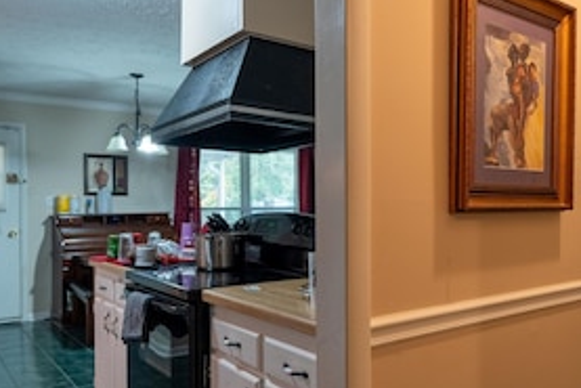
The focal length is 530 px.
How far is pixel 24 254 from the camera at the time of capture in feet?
19.2

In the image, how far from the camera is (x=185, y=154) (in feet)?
21.2

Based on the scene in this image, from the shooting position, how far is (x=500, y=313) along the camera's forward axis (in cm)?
143

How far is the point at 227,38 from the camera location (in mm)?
2368

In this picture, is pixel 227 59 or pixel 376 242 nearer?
pixel 376 242

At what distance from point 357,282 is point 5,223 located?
5.51 meters

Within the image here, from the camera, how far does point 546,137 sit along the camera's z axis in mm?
1547

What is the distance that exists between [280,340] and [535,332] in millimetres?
781

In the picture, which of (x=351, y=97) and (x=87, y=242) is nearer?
(x=351, y=97)

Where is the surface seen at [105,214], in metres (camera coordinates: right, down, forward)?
(-1.89, 0.24, 5.97)

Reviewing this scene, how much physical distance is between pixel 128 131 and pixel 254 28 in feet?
14.7

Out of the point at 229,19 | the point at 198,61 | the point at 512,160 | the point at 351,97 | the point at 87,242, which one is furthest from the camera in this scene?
the point at 87,242

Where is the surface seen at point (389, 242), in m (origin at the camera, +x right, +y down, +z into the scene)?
(0.24, 0.12, 1.23)

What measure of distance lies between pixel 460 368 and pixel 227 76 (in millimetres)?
1530

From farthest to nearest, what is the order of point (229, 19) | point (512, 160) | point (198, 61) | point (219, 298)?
point (198, 61), point (229, 19), point (219, 298), point (512, 160)

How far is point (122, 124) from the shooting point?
6317 millimetres

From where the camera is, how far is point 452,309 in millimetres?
1318

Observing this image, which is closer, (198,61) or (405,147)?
(405,147)

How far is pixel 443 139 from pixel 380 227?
30 centimetres

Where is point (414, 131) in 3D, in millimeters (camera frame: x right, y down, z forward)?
(312, -151, 1272)

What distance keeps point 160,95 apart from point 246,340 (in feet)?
15.0

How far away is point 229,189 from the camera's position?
672 centimetres

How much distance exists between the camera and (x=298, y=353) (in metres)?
1.46
